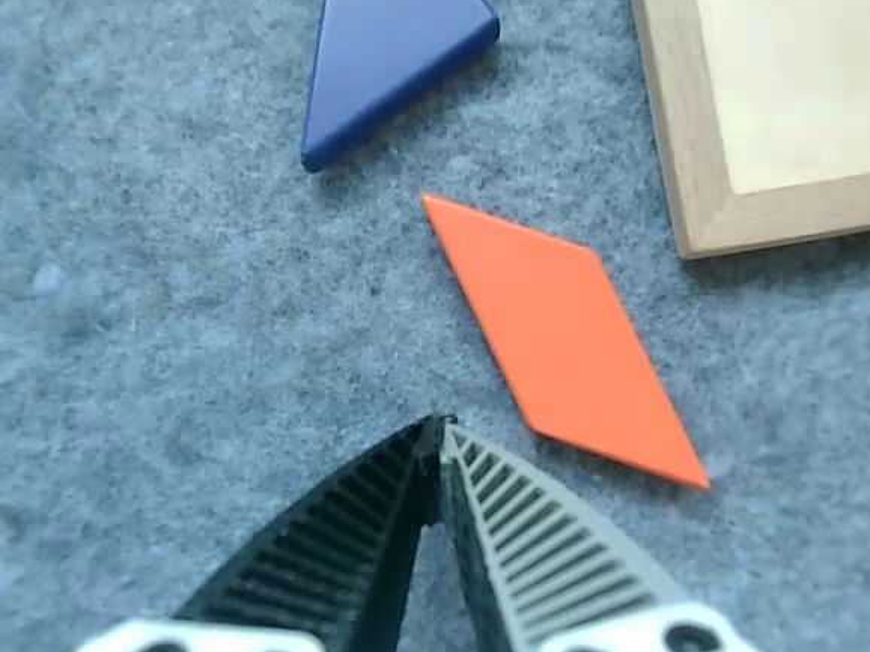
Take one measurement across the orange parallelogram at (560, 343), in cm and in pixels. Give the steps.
Actual span: about 2.5 cm
Edges: (501, 373), (625, 311)
Span in the image = sqrt((625 - 501)^2 + (373 - 311)^2) = 139 px
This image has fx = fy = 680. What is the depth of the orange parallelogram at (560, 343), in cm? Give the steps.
Distance = focal length * actual span / span in the image = 680 * 2.5 / 139 = 12.2 cm
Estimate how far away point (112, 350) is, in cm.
13.5
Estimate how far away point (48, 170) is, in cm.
13.7
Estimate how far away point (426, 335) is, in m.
0.133
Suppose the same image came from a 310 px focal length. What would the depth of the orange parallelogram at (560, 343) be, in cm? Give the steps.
Distance = focal length * actual span / span in the image = 310 * 2.5 / 139 = 5.6 cm
